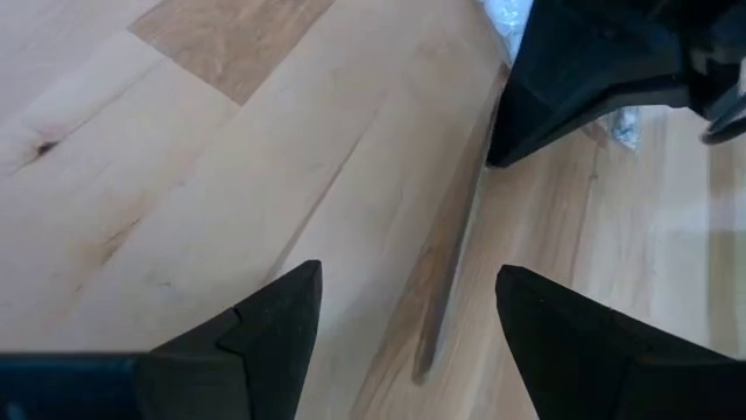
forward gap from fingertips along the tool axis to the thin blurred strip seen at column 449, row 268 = 0.04 m
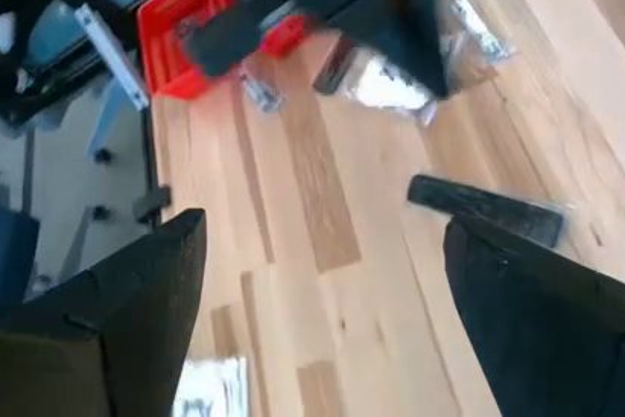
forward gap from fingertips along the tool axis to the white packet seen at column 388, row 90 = 0.36 m
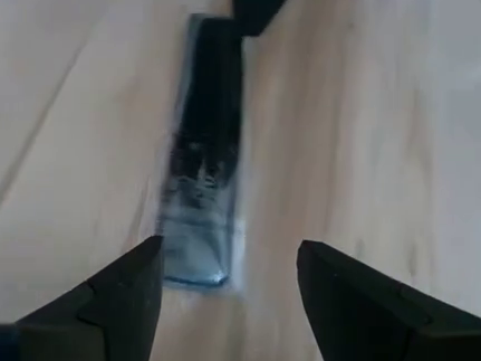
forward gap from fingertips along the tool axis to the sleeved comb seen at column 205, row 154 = 0.05 m
